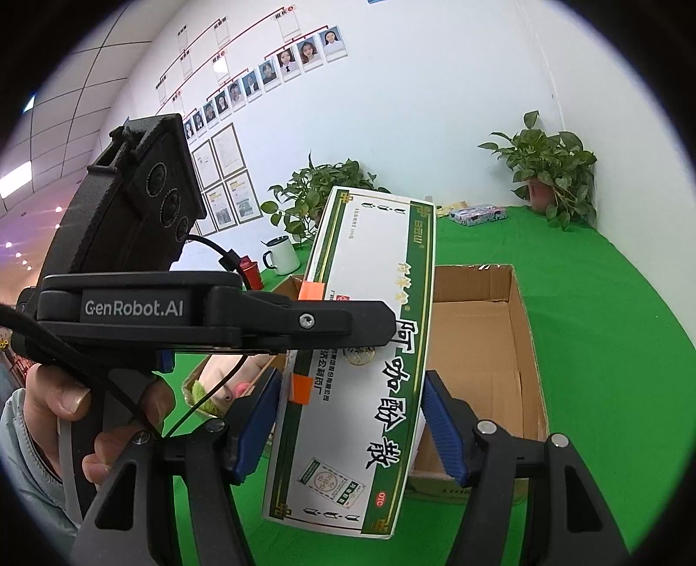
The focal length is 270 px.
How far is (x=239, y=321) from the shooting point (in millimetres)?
72

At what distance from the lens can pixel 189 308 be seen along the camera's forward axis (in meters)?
0.064

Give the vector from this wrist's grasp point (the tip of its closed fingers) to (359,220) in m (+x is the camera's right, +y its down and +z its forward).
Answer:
(0.003, -0.077, 0.003)

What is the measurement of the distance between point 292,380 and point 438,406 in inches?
2.40

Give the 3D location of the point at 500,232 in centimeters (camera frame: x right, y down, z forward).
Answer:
(45.1, -20.5, 69.1)

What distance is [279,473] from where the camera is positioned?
9.4cm

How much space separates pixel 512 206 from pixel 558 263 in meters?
0.563

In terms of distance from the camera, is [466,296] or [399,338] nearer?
[399,338]

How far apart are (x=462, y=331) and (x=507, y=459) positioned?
0.341 metres

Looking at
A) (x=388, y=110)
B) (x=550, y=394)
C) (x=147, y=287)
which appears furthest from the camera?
(x=388, y=110)

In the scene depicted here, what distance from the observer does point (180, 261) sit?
2095 millimetres

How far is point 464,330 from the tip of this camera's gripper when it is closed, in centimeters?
30.1

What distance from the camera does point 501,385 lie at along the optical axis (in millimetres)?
272

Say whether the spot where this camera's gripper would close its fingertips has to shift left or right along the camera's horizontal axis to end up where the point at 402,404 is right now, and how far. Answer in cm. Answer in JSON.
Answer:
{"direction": "right", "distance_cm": 2.1}

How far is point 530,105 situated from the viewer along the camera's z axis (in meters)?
0.643

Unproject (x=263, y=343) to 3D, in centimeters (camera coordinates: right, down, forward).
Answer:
(-2.9, 1.4, 8.4)

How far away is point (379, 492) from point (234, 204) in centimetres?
174.6

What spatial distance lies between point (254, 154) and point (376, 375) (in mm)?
1527

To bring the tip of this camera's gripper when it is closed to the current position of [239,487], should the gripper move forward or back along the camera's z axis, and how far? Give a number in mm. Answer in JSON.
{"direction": "forward", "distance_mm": 112}

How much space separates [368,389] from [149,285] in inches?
3.52

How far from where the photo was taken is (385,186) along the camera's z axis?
1.111m

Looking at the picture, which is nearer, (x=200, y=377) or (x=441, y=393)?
(x=441, y=393)

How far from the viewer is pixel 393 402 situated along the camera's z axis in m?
0.106

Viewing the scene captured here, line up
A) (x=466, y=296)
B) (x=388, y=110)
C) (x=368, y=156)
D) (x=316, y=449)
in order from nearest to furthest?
1. (x=316, y=449)
2. (x=466, y=296)
3. (x=388, y=110)
4. (x=368, y=156)

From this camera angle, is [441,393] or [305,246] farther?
[305,246]

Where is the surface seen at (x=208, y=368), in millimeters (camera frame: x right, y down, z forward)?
(-188, 89, 312)

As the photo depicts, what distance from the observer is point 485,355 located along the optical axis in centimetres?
32.2
